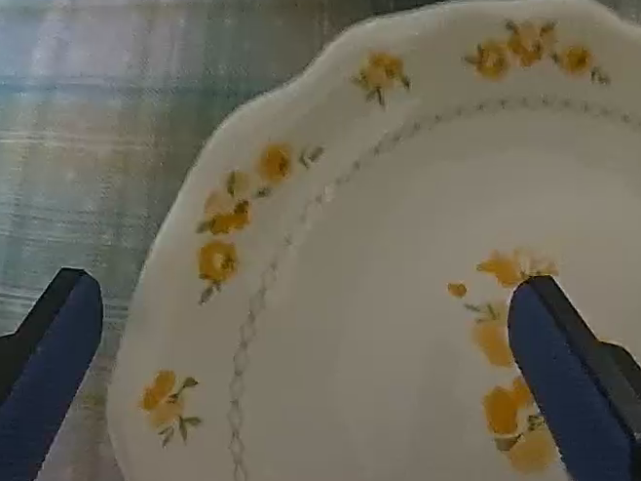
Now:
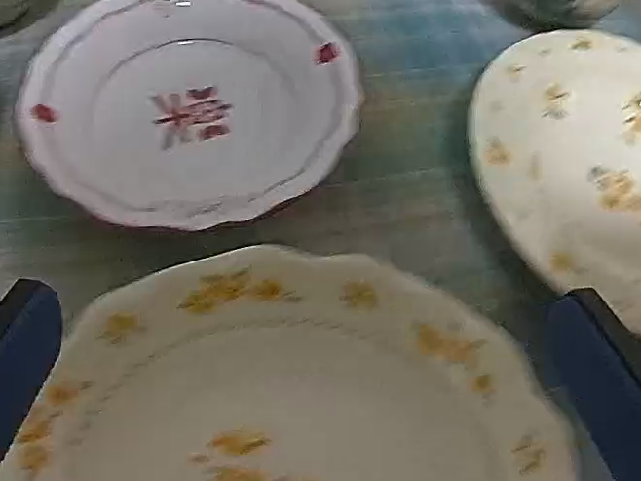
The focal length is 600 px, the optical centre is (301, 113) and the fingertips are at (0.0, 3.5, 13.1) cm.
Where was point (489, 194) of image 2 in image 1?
out of view
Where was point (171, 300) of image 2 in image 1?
[455, 48]
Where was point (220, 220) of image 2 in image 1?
out of view
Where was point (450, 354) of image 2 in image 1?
out of view
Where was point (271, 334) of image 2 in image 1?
[566, 123]
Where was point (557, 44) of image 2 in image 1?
out of view
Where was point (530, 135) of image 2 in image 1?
out of view
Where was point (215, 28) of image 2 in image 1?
out of view
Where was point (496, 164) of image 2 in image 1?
out of view
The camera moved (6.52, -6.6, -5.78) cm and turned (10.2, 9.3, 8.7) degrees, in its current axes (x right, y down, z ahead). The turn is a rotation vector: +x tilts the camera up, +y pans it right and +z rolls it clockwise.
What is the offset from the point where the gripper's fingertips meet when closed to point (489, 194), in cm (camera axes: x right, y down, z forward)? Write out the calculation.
In image 1: out of view, so can't triangulate
Depth ≈ 26.1 cm
Right of the camera ≈ 8.5 cm
Down from the camera ≈ 3.6 cm
From the fingertips = (right, down, depth) - fingertips = (8.5, 3.6, 26.1) - (0.0, 3.5, 13.1) = (8.5, 0.1, 13.0) cm
Between the fingers? no
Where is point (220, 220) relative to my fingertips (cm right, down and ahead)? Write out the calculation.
In image 1: out of view, so can't triangulate
Depth ≈ 24.4 cm
Right of the camera = (x - centre x) × depth / focal length = (220 - 301) × 24.4 / 600 = -3.3 cm
Down from the camera = (y - centre y) × depth / focal length = (220 - 113) × 24.4 / 600 = 4.4 cm
From the fingertips = (right, down, depth) - fingertips = (-3.3, 4.4, 24.4) - (0.0, 3.5, 13.1) = (-3.3, 0.9, 11.3) cm
Between the fingers? no
